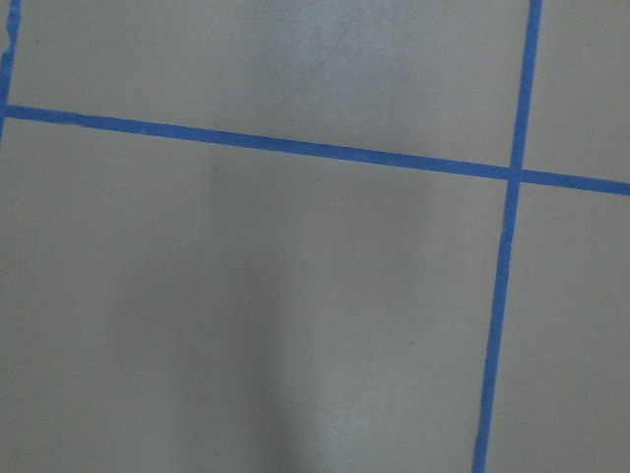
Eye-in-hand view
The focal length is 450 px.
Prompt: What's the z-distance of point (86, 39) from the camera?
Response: 35.1 centimeters from the camera.

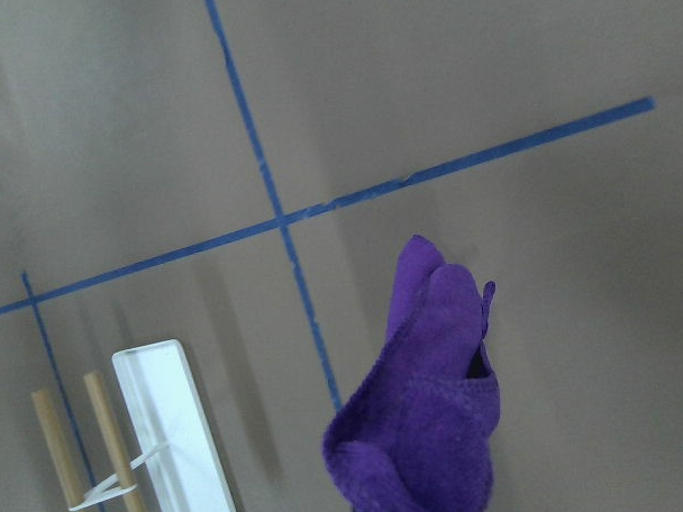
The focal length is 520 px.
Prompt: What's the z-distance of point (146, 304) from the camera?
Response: 60.4 centimeters from the camera.

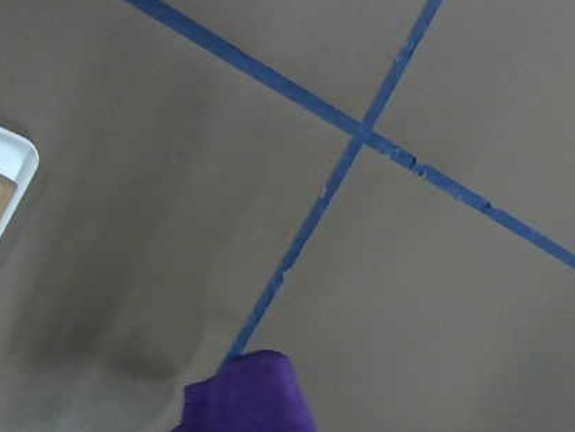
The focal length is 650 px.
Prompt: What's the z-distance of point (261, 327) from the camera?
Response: 43.3 centimeters from the camera.

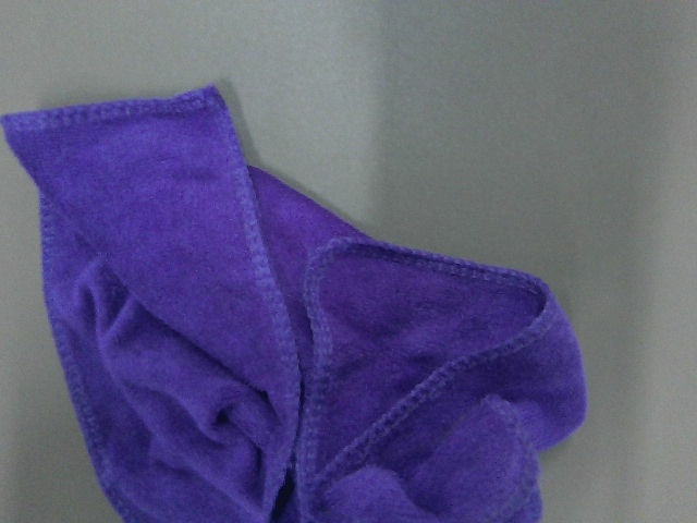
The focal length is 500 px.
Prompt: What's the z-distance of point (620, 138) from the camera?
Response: 18.0 centimeters from the camera.

